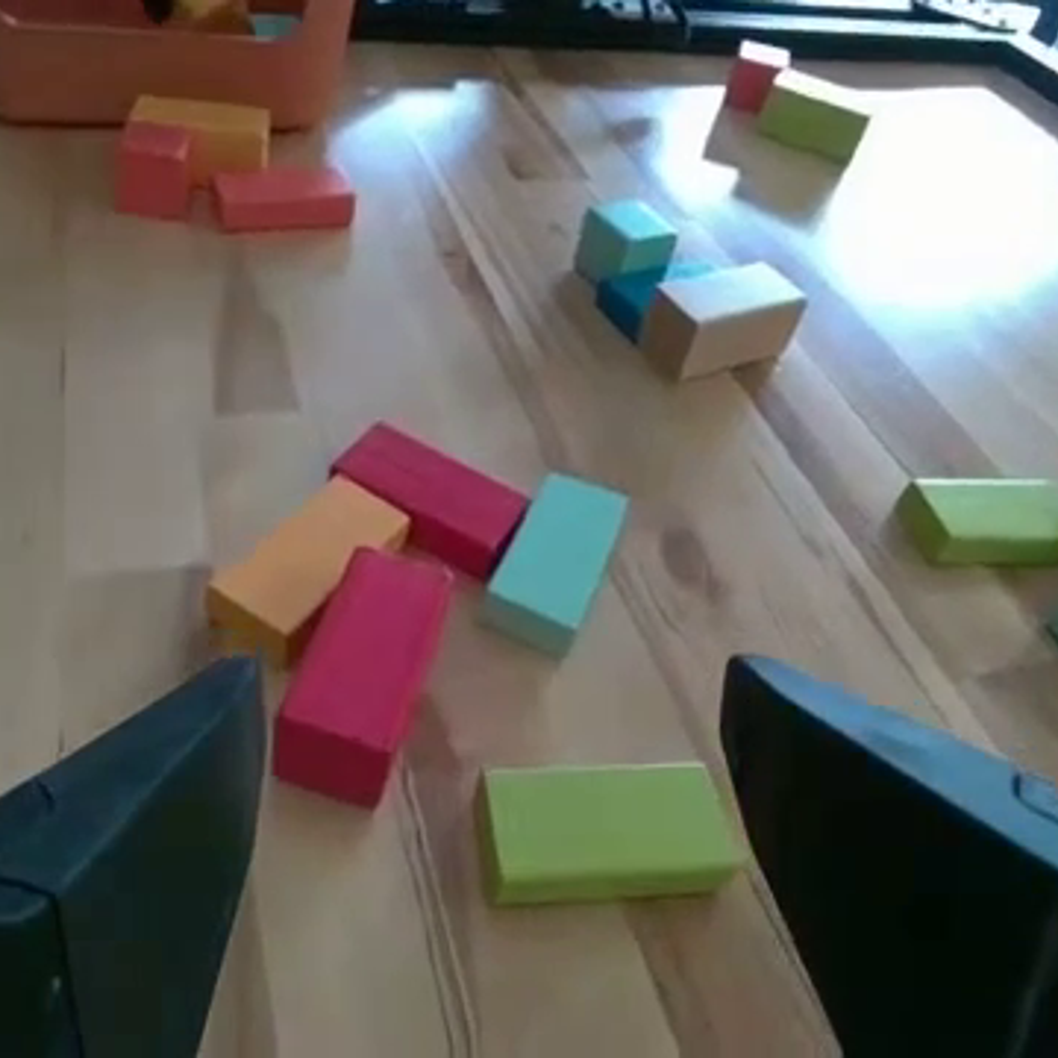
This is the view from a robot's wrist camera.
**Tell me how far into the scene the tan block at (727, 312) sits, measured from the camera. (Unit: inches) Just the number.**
14.7

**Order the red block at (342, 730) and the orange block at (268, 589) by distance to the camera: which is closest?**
red block

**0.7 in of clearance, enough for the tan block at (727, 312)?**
nope

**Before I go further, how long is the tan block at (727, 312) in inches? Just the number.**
2.6

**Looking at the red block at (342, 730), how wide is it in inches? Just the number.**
1.2

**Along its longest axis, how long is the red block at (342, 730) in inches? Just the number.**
2.6

